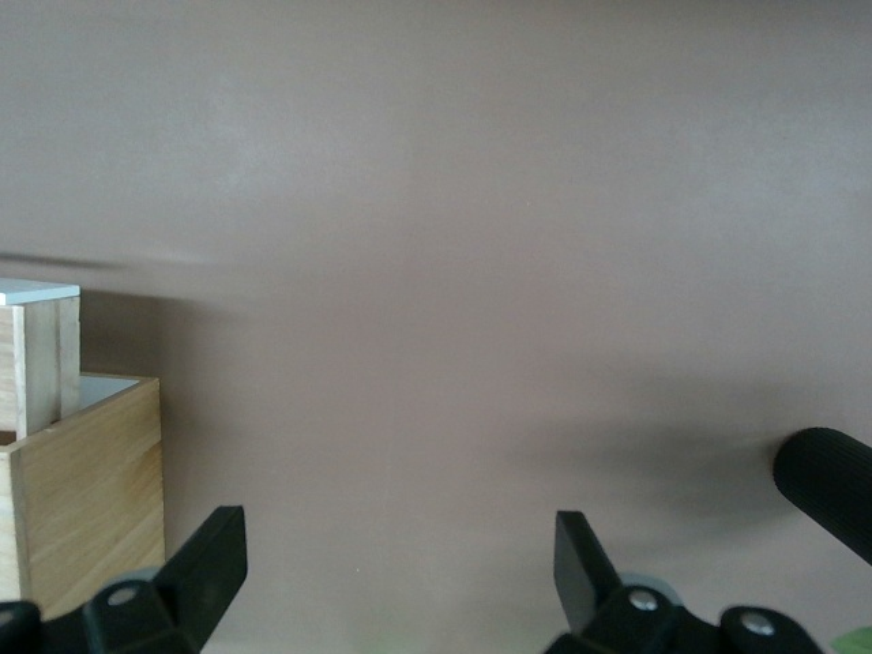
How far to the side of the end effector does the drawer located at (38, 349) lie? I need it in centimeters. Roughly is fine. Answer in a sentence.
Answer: Taken left-right from the claw, the drawer located at (38, 349) is located 31 cm to the left.
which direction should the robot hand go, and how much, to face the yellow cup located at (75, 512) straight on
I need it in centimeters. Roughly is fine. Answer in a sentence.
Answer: I can't spot any yellow cup.
